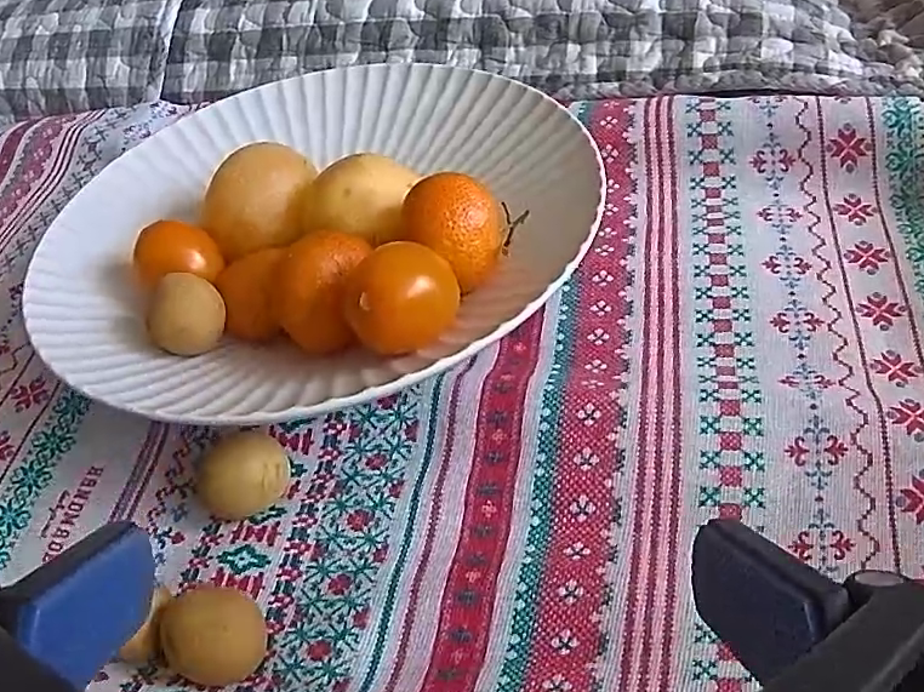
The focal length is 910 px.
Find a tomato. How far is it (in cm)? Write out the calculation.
Position in the image: (399, 303)
Edge pixels: (360, 340), (443, 258)
Apparent span = sqrt((443 - 360)**2 + (340 - 258)**2) = 117 px
True span ~ 3.3 cm
Depth = focal length * true span / apparent span = 910 * 3.3 / 117 = 25.7 cm
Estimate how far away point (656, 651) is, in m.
0.20
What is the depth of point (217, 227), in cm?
31.9
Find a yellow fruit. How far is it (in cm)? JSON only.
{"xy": [250, 205], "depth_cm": 31.7}
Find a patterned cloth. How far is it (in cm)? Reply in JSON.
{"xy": [769, 342], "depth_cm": 27.7}
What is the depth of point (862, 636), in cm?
7.6
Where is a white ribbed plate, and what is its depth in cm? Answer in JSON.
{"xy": [432, 118], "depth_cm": 37.0}
